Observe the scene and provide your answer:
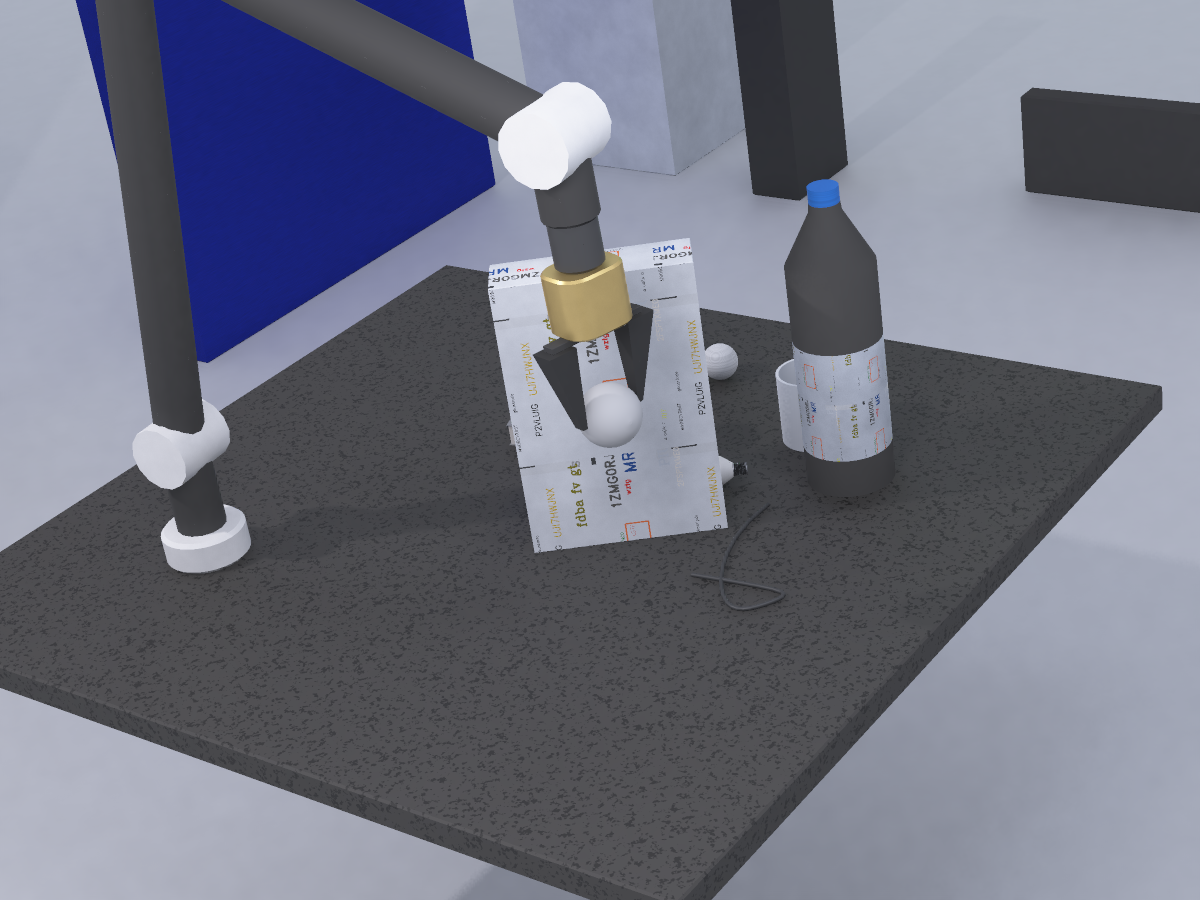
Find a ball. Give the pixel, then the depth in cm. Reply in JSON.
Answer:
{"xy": [721, 361], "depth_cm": 245.6}

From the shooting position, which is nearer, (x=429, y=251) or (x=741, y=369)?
(x=741, y=369)

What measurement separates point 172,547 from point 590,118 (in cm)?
70.4

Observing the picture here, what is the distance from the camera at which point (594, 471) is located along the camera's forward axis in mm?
2166

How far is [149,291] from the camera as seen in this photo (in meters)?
2.120

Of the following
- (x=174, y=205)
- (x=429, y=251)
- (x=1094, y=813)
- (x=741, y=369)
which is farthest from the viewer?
(x=429, y=251)

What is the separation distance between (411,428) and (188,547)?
0.332 metres

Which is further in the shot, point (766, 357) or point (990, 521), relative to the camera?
point (766, 357)

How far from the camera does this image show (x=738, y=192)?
462.0 cm

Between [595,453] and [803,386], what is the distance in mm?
213

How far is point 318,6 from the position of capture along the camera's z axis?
186.9cm

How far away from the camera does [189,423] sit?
220.2cm

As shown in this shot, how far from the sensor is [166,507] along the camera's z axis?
7.871ft

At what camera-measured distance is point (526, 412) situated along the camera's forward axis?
2.135 metres

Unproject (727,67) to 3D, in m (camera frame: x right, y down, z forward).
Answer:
(0.272, -0.817, 4.830)

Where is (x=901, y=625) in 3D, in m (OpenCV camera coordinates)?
(0.268, 0.156, 2.008)

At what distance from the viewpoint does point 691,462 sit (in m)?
2.163

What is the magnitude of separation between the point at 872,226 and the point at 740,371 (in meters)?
1.948
